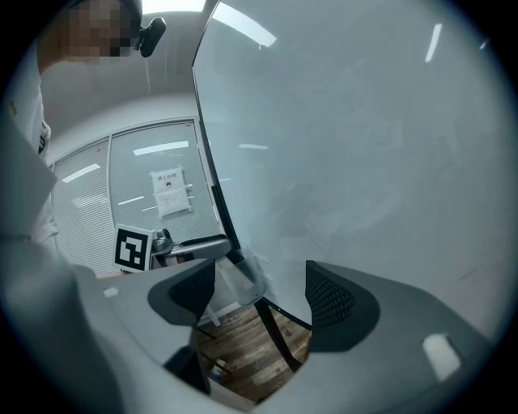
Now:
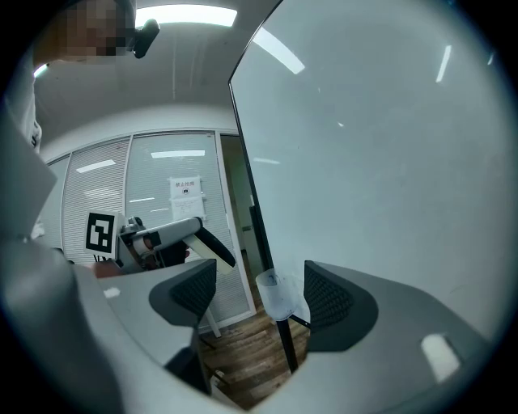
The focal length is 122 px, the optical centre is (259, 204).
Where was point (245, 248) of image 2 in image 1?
hidden
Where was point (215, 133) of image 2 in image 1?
[194, 122]
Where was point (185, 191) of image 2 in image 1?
[168, 184]
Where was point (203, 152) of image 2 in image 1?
[185, 143]
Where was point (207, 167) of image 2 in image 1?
[190, 158]
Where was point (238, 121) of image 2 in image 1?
[199, 107]
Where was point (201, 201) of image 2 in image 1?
[185, 192]
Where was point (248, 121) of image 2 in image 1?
[205, 100]
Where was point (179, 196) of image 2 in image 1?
[162, 189]
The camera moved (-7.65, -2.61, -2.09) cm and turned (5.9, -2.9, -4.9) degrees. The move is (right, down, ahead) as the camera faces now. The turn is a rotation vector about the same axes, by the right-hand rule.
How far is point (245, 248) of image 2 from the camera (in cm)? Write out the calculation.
In image 1: hidden, so can't triangulate
Depth: about 142.5 cm
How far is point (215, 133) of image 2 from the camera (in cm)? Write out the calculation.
In image 1: (194, 122)
Lens distortion: too large to triangulate
Depth: about 140.7 cm
